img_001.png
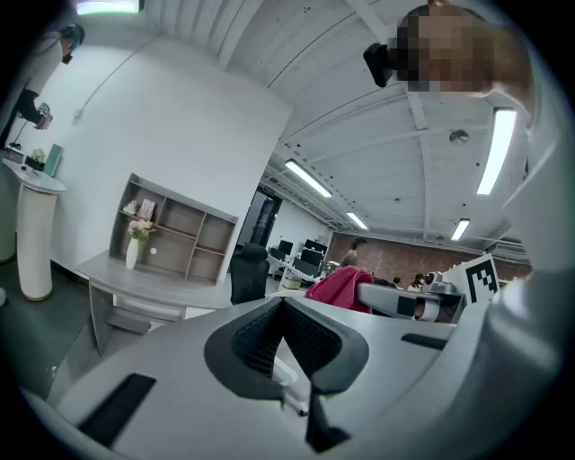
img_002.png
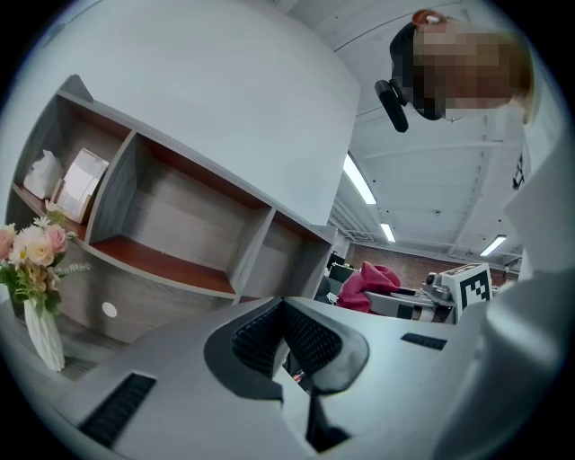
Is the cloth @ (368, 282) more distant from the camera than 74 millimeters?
yes

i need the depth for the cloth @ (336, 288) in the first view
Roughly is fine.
168 millimeters

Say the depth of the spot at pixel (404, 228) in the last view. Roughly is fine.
3138 millimeters

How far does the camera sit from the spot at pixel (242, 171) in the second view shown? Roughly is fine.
363 millimeters

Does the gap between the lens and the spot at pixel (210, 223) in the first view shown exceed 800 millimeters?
yes

